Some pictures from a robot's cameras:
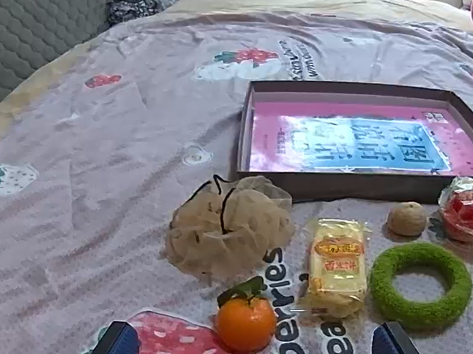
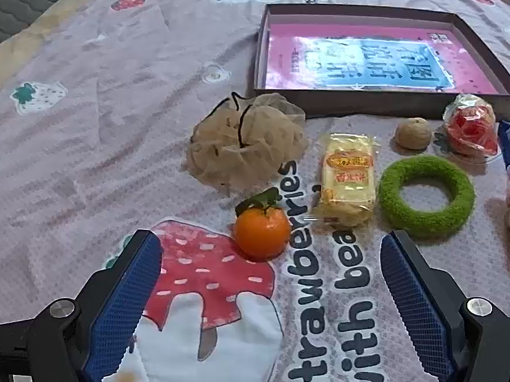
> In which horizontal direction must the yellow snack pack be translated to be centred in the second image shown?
left
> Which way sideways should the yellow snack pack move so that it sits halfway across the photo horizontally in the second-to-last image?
left
